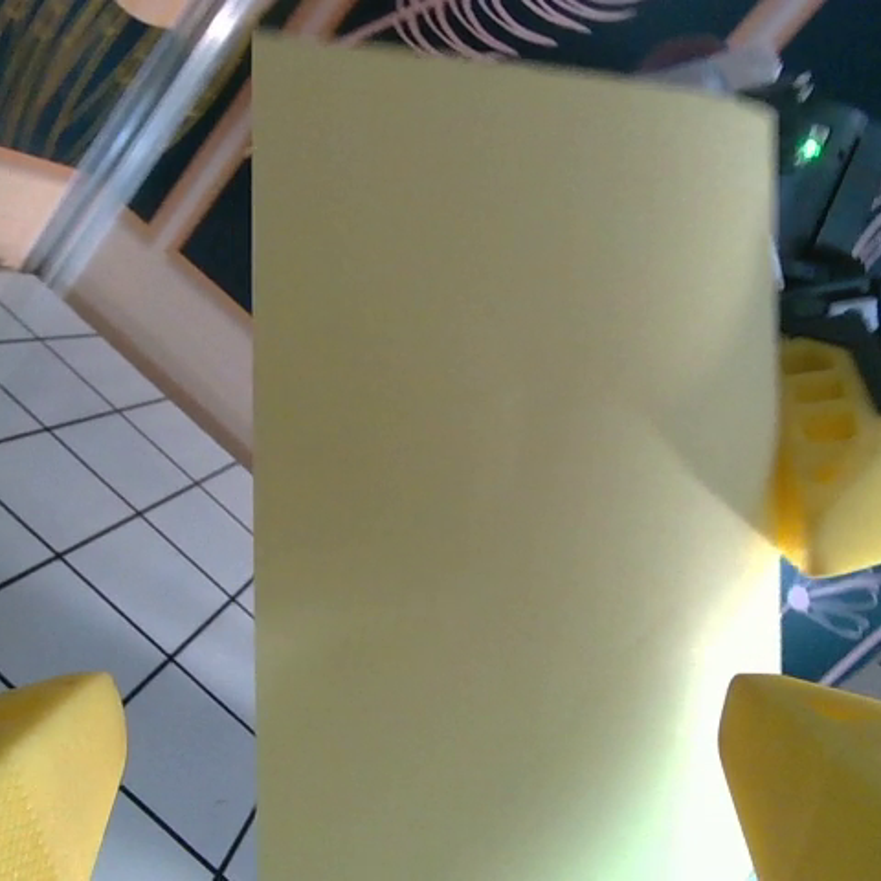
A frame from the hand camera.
> Is the yellow paper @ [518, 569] on the gripper's right or left side?
right
> How far ahead of the fingertips, along the approach axis, is the yellow paper?
roughly 0.040m
